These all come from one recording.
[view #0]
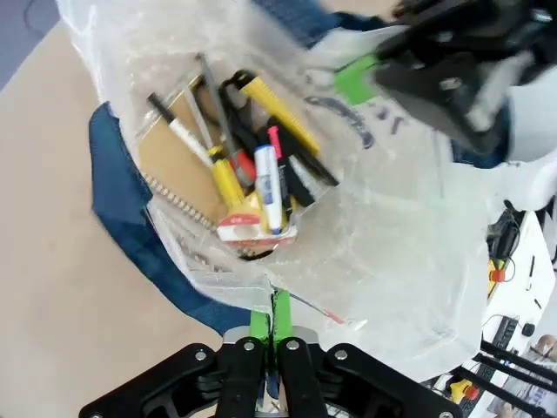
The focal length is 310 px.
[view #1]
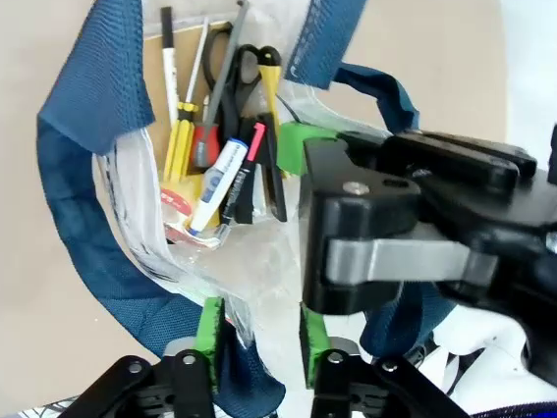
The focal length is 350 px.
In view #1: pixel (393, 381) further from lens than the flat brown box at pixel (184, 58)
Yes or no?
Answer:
No
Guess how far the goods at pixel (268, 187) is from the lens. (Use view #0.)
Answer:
Approx. 351 mm
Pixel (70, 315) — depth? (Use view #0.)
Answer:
Approx. 341 mm
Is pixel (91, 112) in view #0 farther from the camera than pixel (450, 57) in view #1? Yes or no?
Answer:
No
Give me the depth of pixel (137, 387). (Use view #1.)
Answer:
Approx. 86 mm
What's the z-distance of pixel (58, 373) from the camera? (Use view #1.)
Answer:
Approx. 369 mm
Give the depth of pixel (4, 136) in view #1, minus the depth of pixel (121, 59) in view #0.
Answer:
-45 mm
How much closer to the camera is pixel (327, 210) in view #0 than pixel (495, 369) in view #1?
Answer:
101 mm
